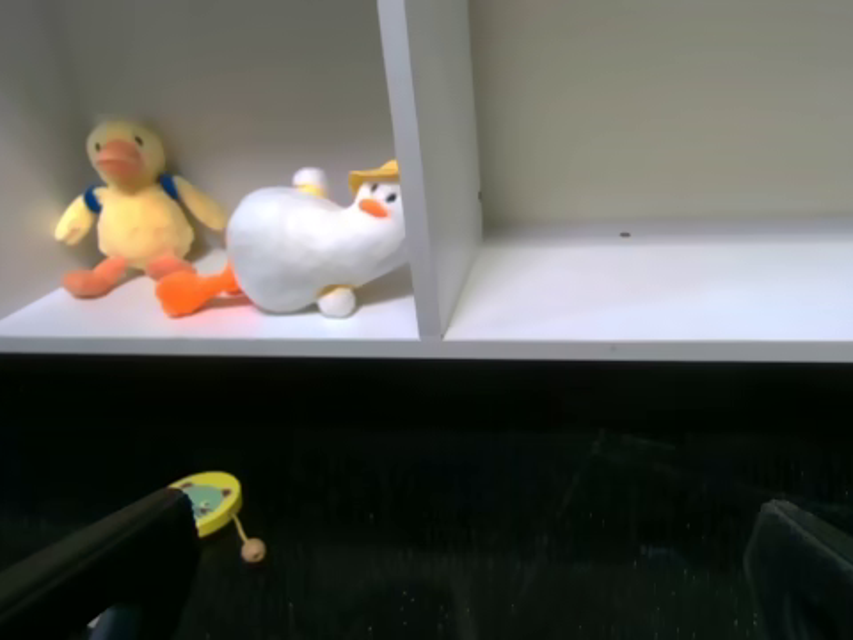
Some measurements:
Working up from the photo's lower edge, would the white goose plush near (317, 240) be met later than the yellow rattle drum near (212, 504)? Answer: yes
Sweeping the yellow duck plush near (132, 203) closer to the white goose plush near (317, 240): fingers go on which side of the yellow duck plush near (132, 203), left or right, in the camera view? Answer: left
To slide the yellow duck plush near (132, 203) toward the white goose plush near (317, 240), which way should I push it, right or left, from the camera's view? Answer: right
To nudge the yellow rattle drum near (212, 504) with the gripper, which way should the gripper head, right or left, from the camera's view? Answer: left
